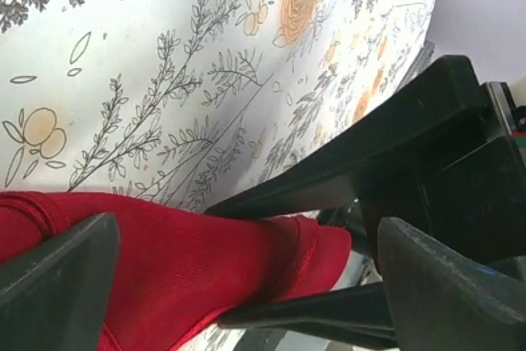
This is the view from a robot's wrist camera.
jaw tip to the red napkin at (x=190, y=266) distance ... 0.039 meters
